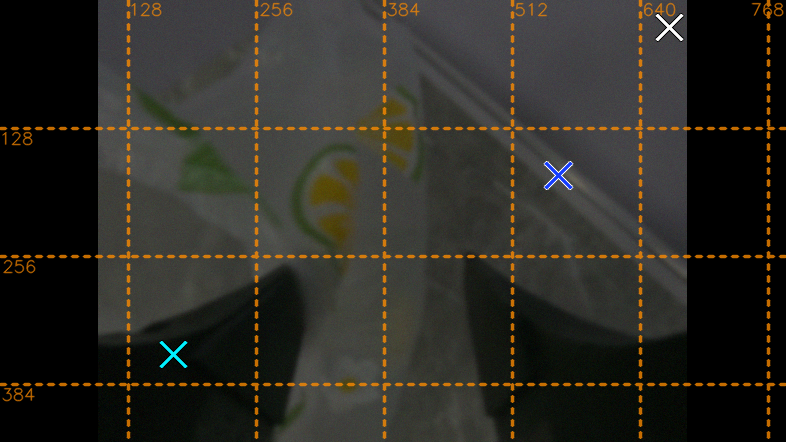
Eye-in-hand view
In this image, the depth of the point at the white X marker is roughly 25 cm.
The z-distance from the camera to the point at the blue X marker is 39 cm.
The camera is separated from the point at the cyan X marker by 6 cm.
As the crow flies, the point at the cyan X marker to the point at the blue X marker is 40 cm.
